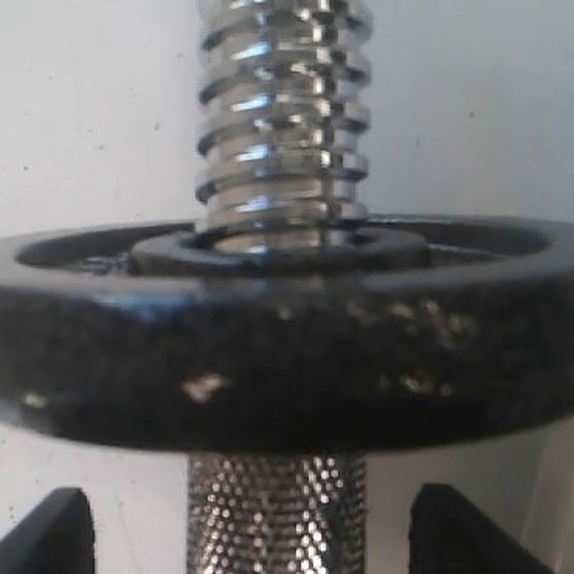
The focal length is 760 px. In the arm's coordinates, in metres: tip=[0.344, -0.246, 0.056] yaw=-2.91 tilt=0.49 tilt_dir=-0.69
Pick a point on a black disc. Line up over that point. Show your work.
Black disc: pixel (284, 345)
Where the gripper would land: (250, 541)
Gap right in the picture ≈ 0.020 m
Gap up in the picture ≈ 0.029 m
Picture right, in the arm's axes = (cos(yaw), sin(yaw)) = (cos(-2.91), sin(-2.91)) = (-0.973, -0.230)
Picture up, in the arm's axes = (-sin(yaw), cos(yaw)) = (0.230, -0.973)
Move = gap right × picture right + gap up × picture up = 0.020 × (-0.973, -0.230) + 0.029 × (0.230, -0.973) = (-0.013, -0.033) m
Goal = tip + move = (0.344, -0.246) + (-0.013, -0.033) = (0.331, -0.279) m
Length of the move = √((-0.013)² + (-0.033)²) = 0.035 m
Lined up to begin with (within 0.02 m)? 0.035 ≥ 0.02, so no
